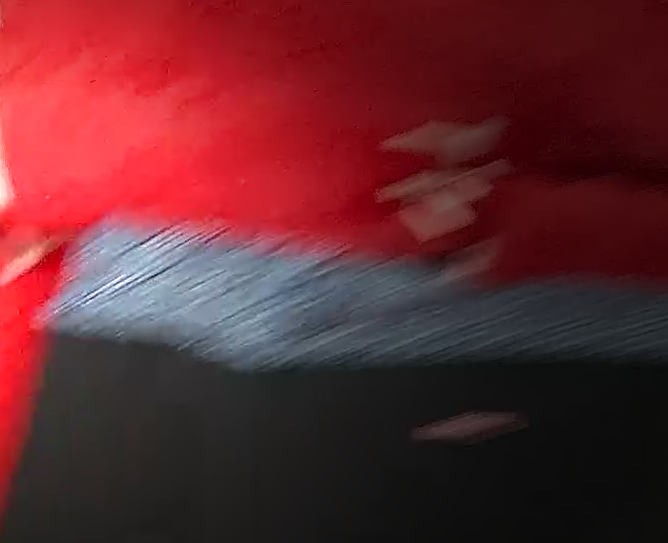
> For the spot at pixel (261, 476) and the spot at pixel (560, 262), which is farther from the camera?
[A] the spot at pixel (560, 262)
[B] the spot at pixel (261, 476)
[A] the spot at pixel (560, 262)
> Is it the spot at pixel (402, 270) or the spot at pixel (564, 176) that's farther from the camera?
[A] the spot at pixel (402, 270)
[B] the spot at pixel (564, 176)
[B] the spot at pixel (564, 176)
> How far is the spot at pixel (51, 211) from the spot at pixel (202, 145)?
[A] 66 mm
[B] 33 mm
[A] 66 mm
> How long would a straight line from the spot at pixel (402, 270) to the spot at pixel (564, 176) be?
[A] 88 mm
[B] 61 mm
[A] 88 mm
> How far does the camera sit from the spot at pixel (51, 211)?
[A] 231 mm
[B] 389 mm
[A] 231 mm
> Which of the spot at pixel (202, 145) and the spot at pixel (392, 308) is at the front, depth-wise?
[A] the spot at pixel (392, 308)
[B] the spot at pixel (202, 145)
[A] the spot at pixel (392, 308)
